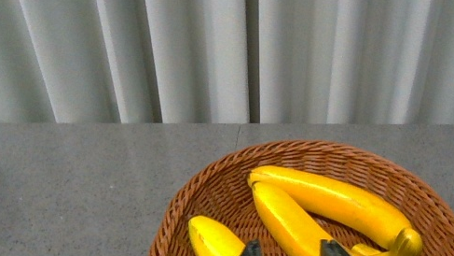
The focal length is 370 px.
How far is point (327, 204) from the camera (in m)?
0.394
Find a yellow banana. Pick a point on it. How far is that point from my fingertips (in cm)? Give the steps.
Where the fingertips would meet: pixel (277, 248), depth ≈ 10.0 cm
Yellow banana: pixel (327, 197), depth ≈ 39.4 cm
Ahead = object depth − fingertip depth = 39.4 − 10.0 = 29.4 cm
Right of the fingertips ≈ 7.6 cm
Down from the fingertips ≈ 1.2 cm
Total distance = √(ahead² + right² + down²) = √(29.4² + 7.6² + 1.2²) = 30.4 cm
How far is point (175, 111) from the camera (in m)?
0.666
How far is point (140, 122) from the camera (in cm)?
66.9
